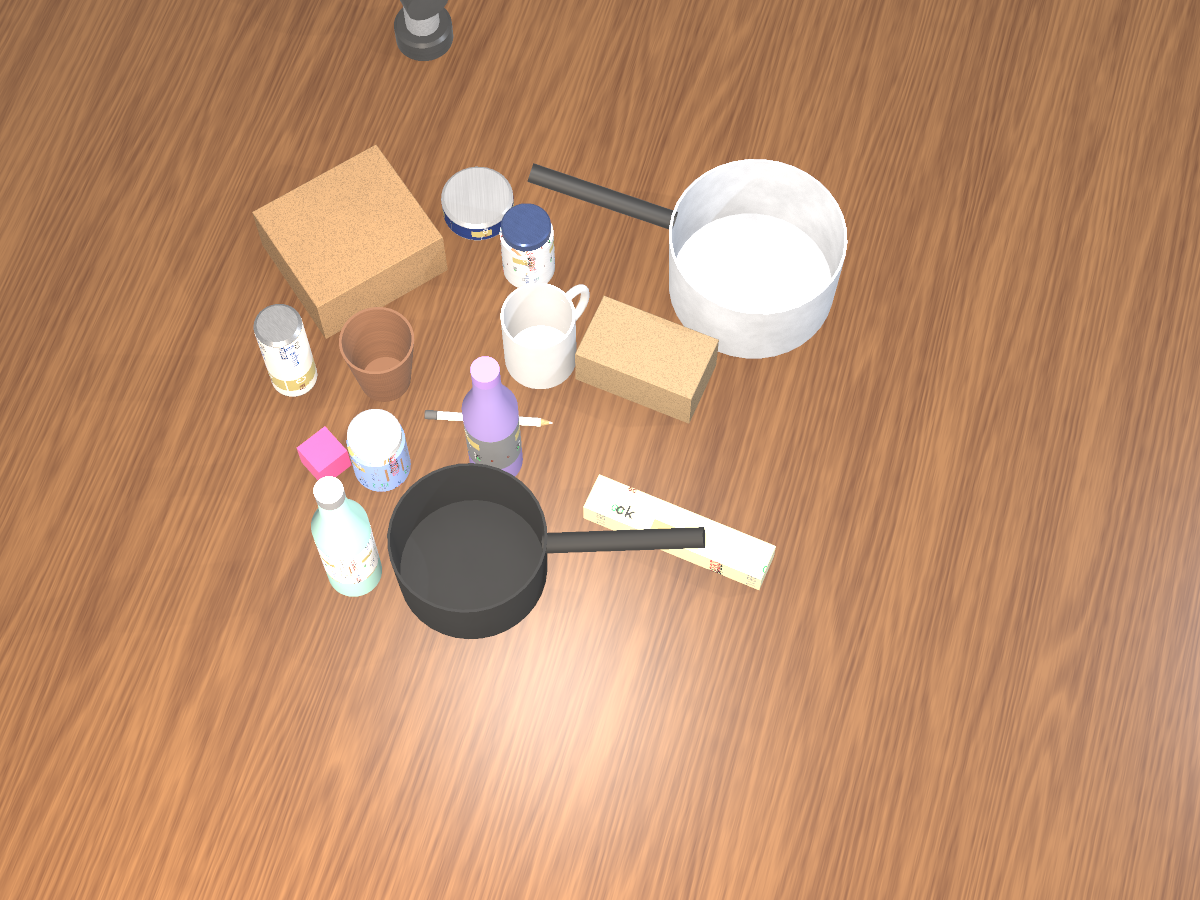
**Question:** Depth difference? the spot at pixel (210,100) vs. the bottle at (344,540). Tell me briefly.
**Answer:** My estimate is 0.40 metres.

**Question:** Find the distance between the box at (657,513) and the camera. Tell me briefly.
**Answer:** 2.21 metres, roughly.

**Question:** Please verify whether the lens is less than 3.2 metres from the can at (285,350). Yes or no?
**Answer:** yes

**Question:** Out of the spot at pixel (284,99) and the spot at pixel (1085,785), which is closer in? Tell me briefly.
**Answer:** The spot at pixel (1085,785) is the nearer one.

